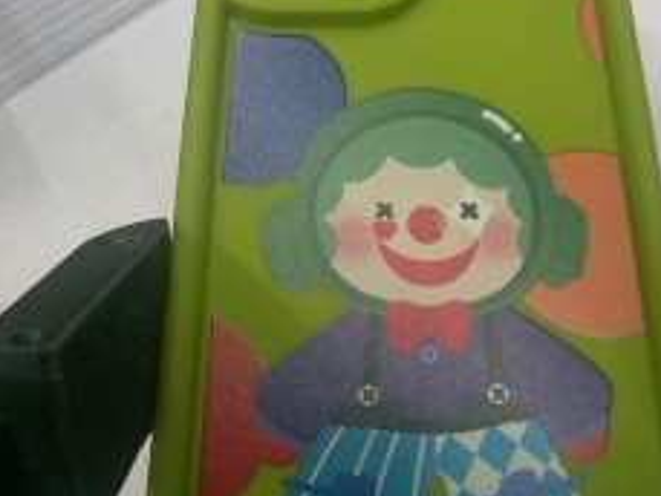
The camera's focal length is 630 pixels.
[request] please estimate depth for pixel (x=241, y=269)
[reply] About 3.6 in.
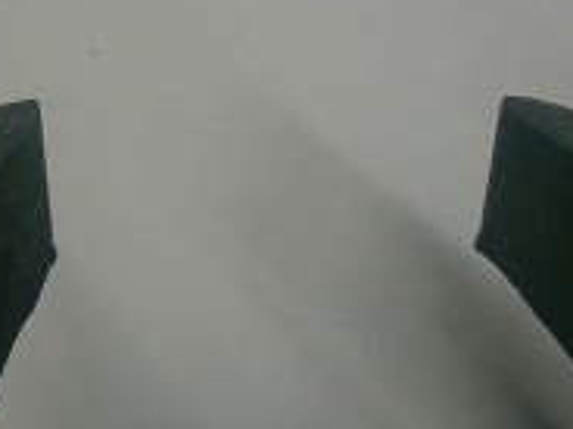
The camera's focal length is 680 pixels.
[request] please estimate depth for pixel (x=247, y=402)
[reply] About 5.2 in.
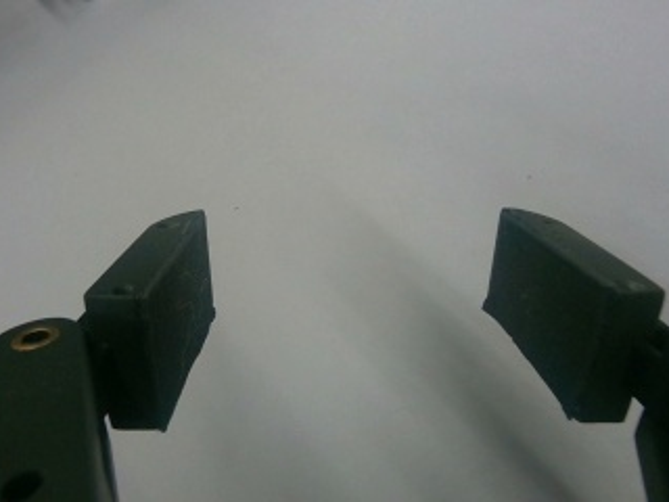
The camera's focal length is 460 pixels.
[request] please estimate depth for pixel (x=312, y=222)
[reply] About 6.8 in.
